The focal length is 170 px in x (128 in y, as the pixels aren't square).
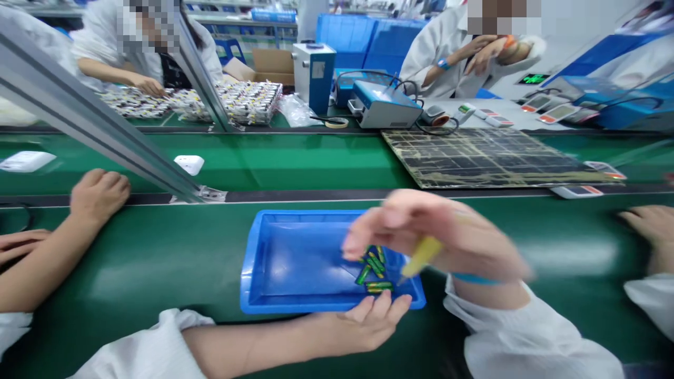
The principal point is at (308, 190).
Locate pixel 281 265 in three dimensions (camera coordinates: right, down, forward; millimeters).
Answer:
(-50, 181, 302)

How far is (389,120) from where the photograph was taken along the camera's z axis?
551 millimetres

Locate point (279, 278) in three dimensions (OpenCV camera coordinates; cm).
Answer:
(-5.1, 20.6, 29.1)

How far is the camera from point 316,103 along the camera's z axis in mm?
610

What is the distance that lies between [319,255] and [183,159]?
1.529 ft

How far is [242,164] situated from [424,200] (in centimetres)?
75.9

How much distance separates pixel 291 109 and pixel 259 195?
0.462m

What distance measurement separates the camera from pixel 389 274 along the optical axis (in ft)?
0.958

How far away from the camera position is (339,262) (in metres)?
0.302

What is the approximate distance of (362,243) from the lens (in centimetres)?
9.9

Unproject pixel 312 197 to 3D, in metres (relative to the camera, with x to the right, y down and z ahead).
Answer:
(0.010, 0.023, 0.403)

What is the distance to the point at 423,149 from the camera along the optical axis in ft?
1.641

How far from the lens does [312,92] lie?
575 millimetres

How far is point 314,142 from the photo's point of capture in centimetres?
78.6

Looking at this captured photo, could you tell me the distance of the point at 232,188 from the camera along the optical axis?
85.4 cm
